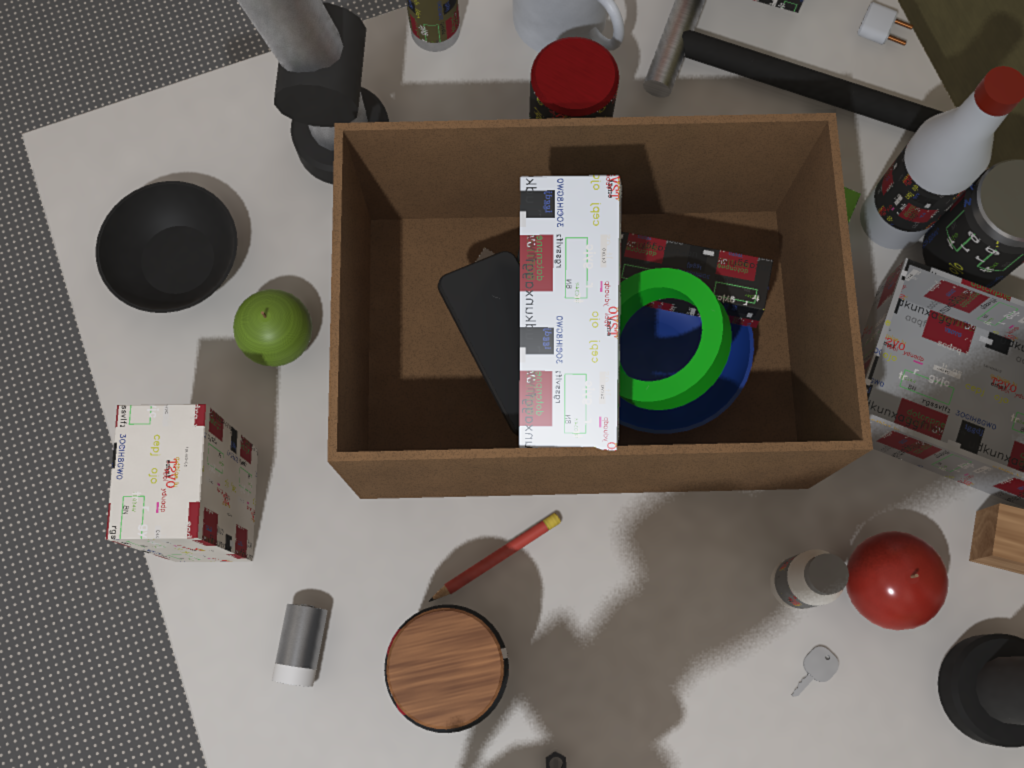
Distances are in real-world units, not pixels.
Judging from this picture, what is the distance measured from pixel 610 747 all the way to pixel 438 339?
369mm

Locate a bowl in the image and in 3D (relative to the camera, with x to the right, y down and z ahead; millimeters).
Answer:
[166, 247], at (-310, -122, 968)

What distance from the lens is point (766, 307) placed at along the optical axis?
3.132 ft

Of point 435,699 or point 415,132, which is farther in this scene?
point 415,132

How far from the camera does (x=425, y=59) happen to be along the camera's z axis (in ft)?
3.351

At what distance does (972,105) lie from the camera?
77.8 cm

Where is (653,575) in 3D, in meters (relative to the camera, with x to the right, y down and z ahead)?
(0.118, 0.159, 0.898)

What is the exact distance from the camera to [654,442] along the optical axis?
923mm

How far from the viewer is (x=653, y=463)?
785 mm

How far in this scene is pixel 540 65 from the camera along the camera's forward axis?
896 mm

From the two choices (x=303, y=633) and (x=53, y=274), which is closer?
(x=303, y=633)

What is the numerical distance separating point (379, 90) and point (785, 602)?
1.924ft

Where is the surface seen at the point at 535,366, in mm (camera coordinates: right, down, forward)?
(16, -12, 753)

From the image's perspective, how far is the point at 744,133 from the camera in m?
0.834

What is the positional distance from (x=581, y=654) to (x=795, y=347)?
31.6 centimetres

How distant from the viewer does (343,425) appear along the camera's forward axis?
0.785 m

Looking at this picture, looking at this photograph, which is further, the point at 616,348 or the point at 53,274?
the point at 53,274

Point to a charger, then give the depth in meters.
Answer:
[881,24], 1.014 meters

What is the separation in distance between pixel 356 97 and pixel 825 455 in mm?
454
